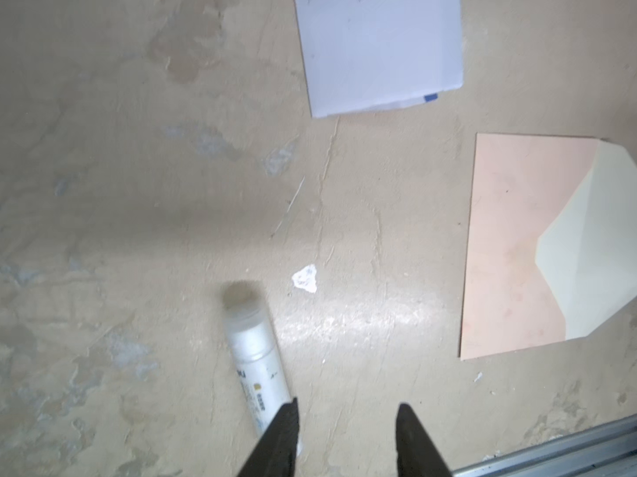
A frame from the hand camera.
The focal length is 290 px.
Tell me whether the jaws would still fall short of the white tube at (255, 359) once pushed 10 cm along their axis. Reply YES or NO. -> NO
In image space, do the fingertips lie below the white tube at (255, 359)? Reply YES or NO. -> YES
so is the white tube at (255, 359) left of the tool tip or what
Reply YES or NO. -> YES
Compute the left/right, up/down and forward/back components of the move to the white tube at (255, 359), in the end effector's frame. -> left by 4.9 cm, down by 3.6 cm and forward by 6.2 cm
